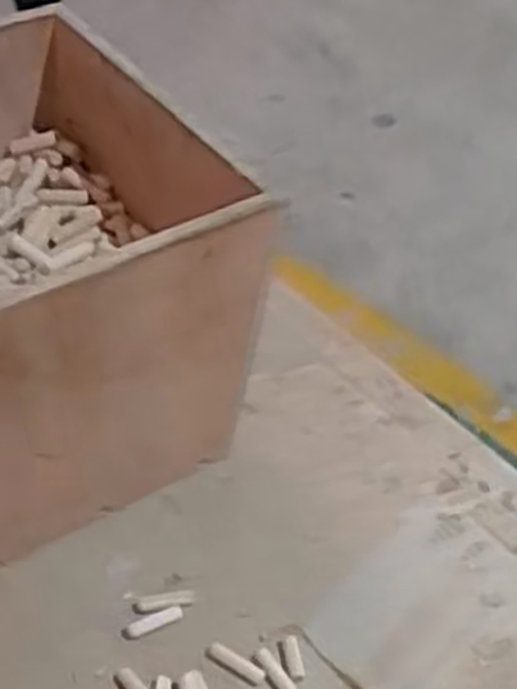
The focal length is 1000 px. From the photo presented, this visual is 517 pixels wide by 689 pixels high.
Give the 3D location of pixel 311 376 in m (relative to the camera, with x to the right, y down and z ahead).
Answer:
(0.043, 0.028, 0.863)

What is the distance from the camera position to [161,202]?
0.787 metres

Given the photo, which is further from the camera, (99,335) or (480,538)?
(480,538)

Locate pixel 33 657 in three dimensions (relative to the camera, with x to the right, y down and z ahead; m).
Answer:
(-0.148, 0.207, 0.634)

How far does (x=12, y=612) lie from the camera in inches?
26.00

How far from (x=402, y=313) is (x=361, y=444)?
154.4cm

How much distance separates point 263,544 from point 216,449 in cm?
8.7

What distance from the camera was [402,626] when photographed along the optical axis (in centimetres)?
69.5

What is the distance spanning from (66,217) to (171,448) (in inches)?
7.69

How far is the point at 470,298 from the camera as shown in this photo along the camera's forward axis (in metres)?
2.352

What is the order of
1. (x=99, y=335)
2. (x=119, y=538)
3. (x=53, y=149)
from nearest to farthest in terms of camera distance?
(x=99, y=335)
(x=119, y=538)
(x=53, y=149)

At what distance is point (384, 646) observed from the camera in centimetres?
68.0

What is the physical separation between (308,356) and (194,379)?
8.54 inches

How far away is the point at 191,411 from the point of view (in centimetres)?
69.6

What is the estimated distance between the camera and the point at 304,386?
85.6 cm

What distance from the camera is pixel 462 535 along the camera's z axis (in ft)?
2.507

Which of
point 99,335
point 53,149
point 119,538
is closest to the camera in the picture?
point 99,335

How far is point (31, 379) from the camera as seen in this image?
0.572 meters

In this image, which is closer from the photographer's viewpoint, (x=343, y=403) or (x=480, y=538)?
(x=480, y=538)

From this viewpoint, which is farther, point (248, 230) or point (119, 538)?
point (119, 538)

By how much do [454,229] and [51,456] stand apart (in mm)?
1932

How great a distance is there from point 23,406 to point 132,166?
26.5 centimetres

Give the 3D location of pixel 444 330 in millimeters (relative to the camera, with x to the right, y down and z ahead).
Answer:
(406, -24, 2323)
